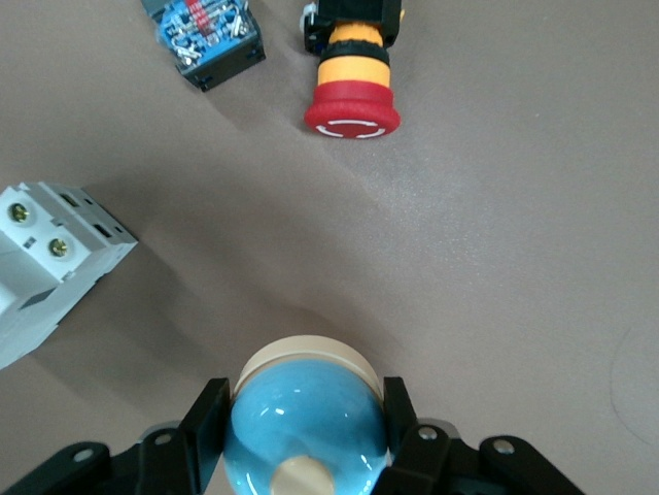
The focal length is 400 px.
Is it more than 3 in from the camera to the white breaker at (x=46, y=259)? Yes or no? Yes.
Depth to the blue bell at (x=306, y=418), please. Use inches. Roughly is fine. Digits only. 5
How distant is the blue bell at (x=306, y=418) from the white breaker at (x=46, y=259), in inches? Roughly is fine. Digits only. 4
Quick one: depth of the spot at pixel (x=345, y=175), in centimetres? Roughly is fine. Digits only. 18
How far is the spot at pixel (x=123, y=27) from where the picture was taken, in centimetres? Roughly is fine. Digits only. 17
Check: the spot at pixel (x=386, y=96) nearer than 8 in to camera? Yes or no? Yes.
